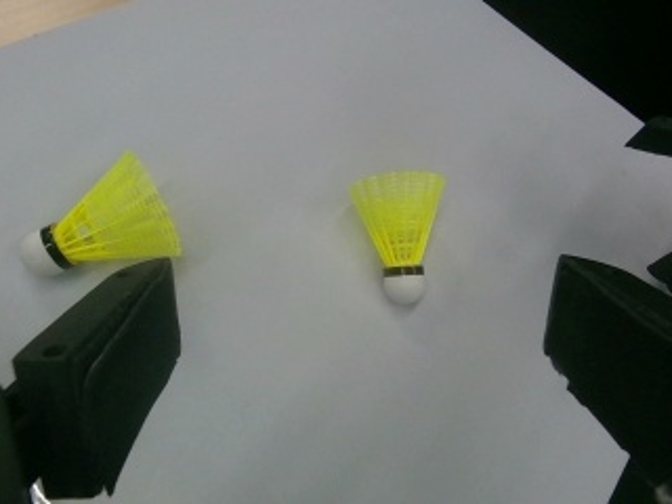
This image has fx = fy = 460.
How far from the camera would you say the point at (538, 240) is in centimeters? The point at (538, 240) sits about 36.5 cm away.
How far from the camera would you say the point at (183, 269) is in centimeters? The point at (183, 269) sits about 27.7 cm away.
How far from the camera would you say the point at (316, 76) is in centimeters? The point at (316, 76) sits about 38.0 cm away.
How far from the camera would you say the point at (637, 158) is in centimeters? The point at (637, 158) sits about 44.1 cm away.
